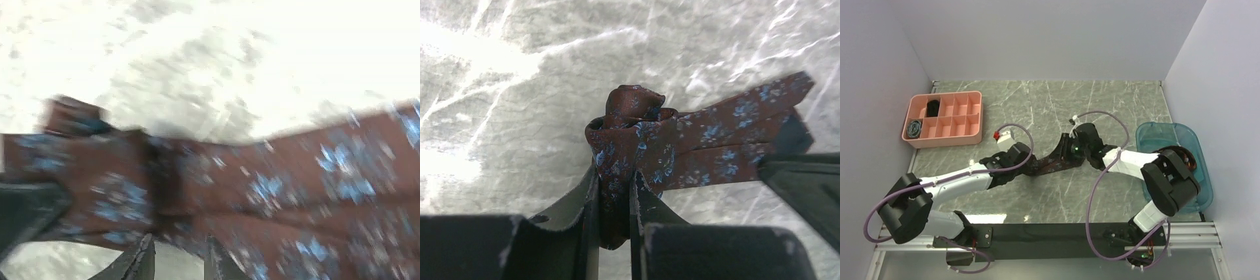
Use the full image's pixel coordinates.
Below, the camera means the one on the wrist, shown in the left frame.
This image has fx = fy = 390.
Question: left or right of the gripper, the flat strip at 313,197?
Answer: right

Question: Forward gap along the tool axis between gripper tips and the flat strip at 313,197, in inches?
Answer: roughly 1.2 in

